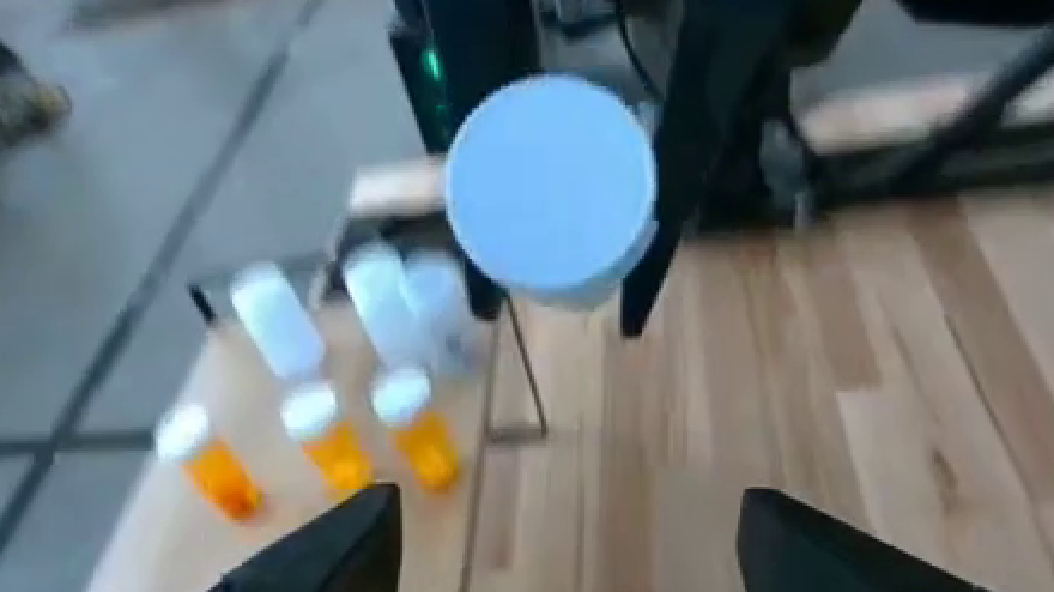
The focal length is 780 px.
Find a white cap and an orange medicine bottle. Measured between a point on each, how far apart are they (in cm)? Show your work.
White cap: pixel (310, 408), depth ~ 34.7 cm
Orange medicine bottle: pixel (188, 444), depth ~ 35.1 cm
Gap in the image plane ~ 5.9 cm
Depth gap = 35.1 - 34.7 = 0.4 cm
Straight-line distance = sqrt(gap in the image plane**2 + depth gap**2) = sqrt(5.9**2 + 0.4**2) = 5.9 cm
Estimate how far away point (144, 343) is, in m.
2.233
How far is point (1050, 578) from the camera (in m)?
0.424
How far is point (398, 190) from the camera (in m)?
0.836
